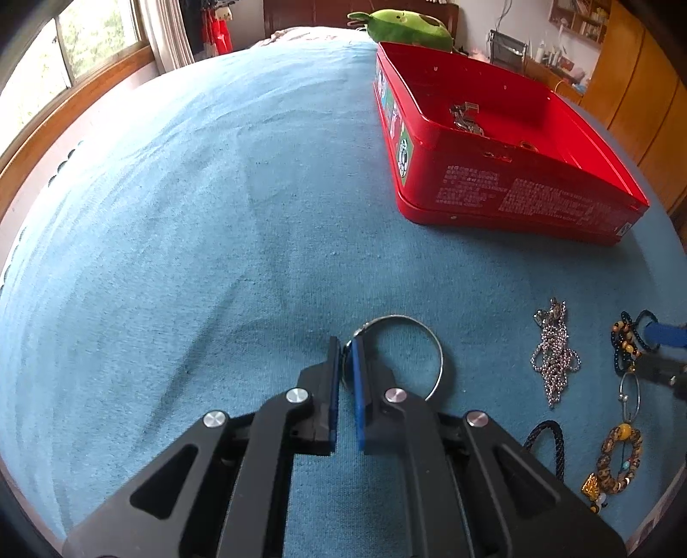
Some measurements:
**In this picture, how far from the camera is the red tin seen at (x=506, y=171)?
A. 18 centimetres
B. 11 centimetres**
B. 11 centimetres

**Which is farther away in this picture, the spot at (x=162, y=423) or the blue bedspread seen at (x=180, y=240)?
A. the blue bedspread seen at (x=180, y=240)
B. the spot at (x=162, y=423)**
A. the blue bedspread seen at (x=180, y=240)

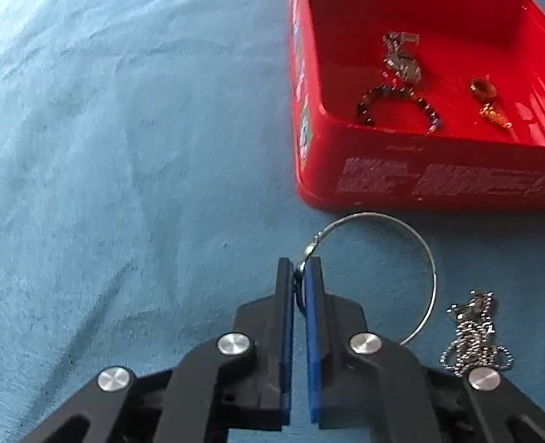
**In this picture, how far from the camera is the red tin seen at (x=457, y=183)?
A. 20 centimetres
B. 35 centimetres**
A. 20 centimetres

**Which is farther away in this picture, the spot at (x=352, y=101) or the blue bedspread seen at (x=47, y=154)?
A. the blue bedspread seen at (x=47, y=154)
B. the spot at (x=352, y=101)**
B. the spot at (x=352, y=101)

